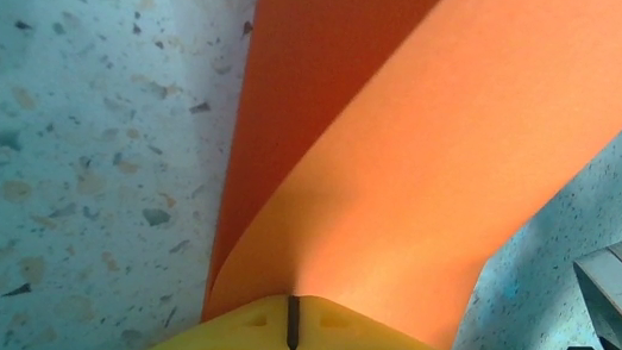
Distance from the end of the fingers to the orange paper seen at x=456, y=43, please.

64 mm.

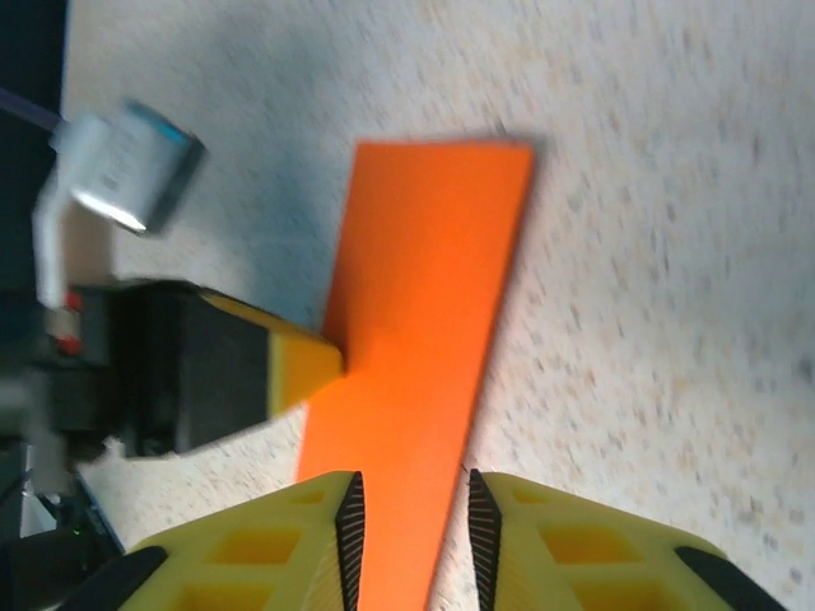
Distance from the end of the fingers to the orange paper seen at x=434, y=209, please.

119 mm.

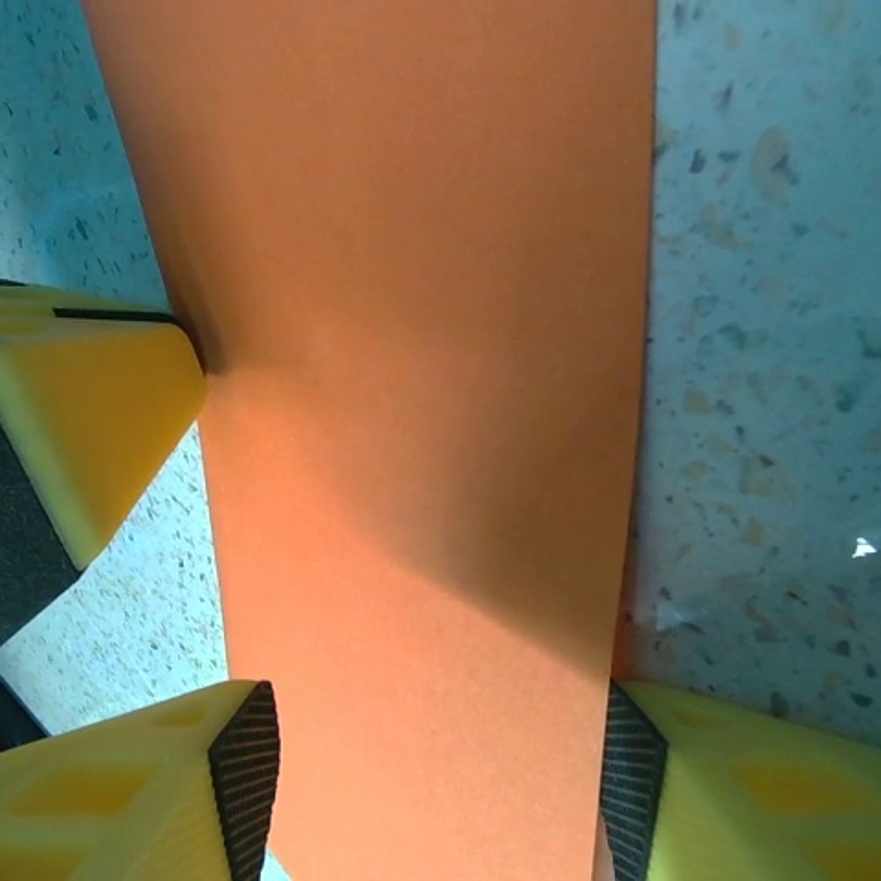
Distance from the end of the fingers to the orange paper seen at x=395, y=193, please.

67 mm.

